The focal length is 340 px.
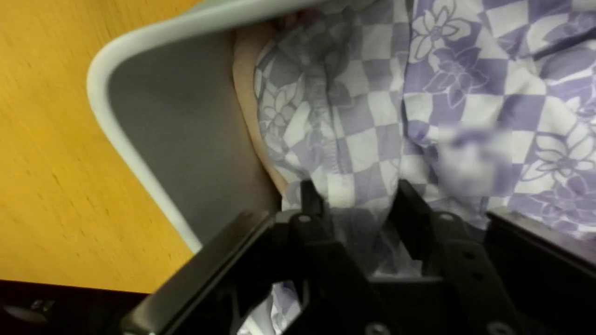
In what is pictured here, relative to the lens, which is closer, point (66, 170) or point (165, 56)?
point (165, 56)

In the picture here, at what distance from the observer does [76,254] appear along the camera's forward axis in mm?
493

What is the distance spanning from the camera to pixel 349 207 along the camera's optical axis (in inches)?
5.74

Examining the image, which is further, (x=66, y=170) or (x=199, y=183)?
(x=66, y=170)

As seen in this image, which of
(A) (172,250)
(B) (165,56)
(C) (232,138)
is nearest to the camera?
(B) (165,56)

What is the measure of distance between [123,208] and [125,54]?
357mm

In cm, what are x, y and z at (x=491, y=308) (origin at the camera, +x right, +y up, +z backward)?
(4.3, -3.1, -7.6)

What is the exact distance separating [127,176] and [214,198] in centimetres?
25.3

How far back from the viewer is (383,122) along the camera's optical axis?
142mm

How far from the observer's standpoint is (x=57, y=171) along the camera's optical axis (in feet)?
1.254

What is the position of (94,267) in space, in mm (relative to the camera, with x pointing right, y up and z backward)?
(-302, -149, -509)

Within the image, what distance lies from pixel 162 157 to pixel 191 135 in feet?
0.078

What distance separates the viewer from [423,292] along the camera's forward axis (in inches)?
3.46

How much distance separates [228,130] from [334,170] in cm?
7.0

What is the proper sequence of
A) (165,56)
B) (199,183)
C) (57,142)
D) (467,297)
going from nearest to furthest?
(467,297)
(165,56)
(199,183)
(57,142)

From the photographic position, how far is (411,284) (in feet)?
0.296

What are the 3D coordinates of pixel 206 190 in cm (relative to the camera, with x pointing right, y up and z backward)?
(-4.2, -1.1, -15.9)

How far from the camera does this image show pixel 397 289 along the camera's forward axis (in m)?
0.089

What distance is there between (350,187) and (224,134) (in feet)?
0.247

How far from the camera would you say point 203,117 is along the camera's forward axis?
163 millimetres

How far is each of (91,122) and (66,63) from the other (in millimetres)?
59

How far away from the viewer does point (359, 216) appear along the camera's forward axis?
0.488 feet

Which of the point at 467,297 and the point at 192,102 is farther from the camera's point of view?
the point at 192,102
